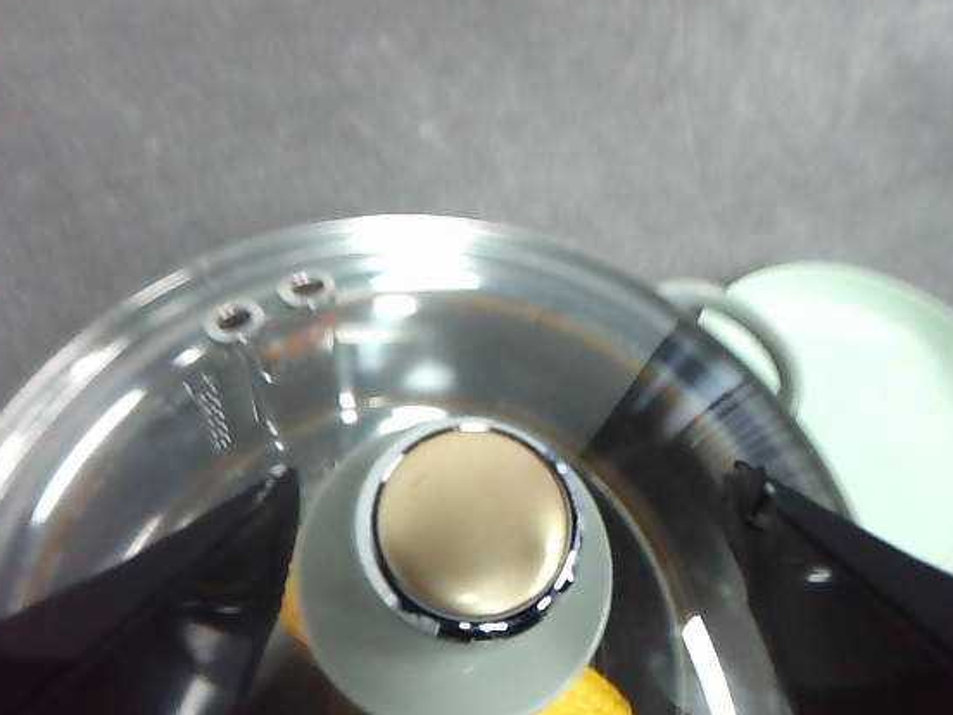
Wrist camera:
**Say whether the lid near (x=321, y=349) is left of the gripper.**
yes

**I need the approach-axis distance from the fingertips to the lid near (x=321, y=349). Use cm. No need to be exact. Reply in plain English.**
Estimated 13 cm.

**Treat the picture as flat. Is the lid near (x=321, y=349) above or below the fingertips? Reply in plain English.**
In the picture, the lid near (x=321, y=349) is above the fingertips.

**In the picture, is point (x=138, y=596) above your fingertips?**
No.

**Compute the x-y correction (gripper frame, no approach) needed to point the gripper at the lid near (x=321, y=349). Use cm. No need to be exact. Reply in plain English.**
It's 7 cm to the left and 3 cm down.

